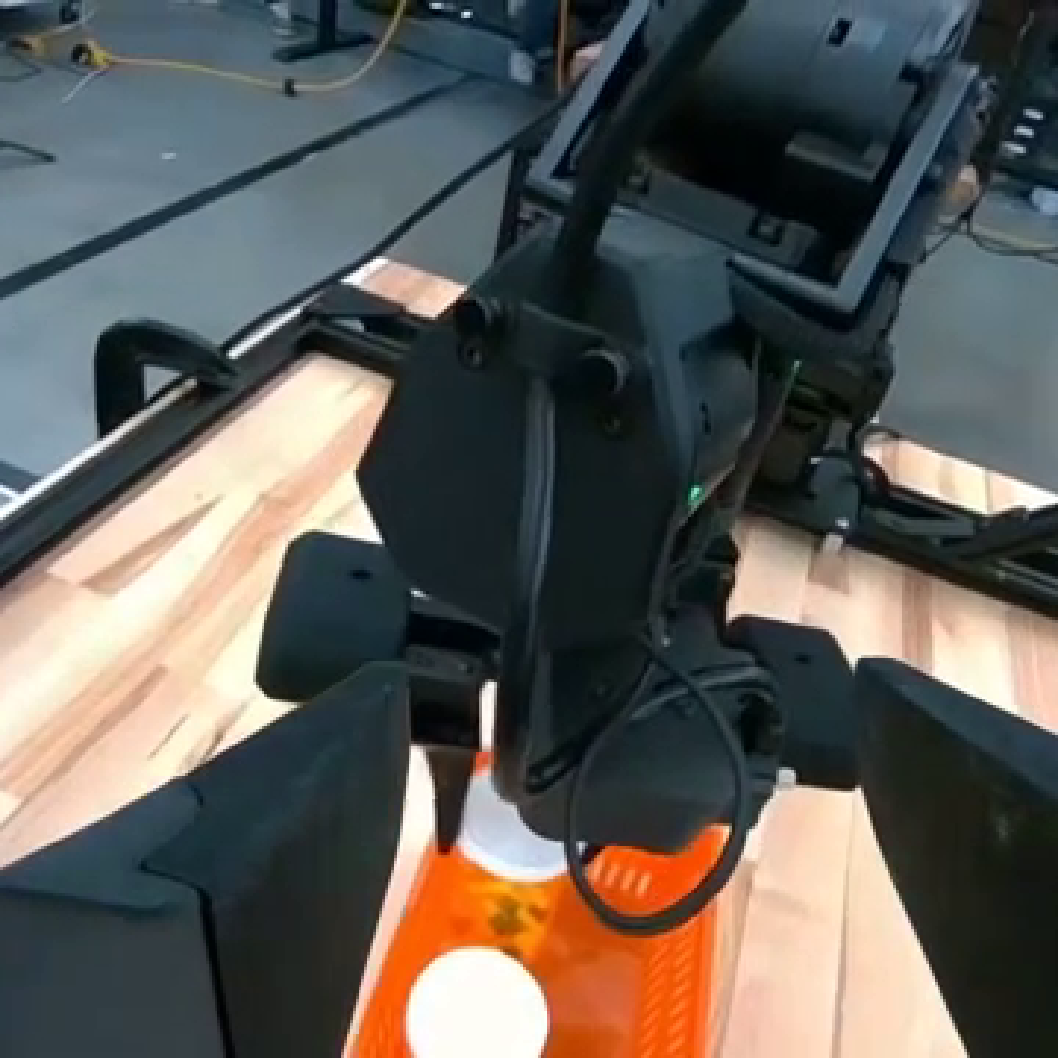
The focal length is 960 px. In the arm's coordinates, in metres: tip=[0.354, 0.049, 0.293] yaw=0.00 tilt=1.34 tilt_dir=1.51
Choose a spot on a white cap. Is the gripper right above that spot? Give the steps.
White cap: pixel (477, 1000)
Where the gripper would land: below the image
Error right in the image: about 0.015 m
Error up in the image: about 0.089 m
Image right, in the arm's axes = (cos(yaw), sin(yaw)) = (cos(0.00), sin(0.00)) = (1.000, 0.000)
Image up, in the arm's axes = (-sin(yaw), cos(yaw)) = (0.000, 1.000)
Move = error right * image right + error up * image up = 0.015 * (1.000, 0.000) + 0.089 * (0.000, 1.000) = (0.015, 0.089) m
New position = tip + move = (0.354, 0.049) + (0.015, 0.089) = (0.369, 0.138) m
Length of the move = sqrt(0.015^2 + 0.089^2) = 0.090 m
Lined up (within 0.02 m)? 0.090 >= 0.02, so no
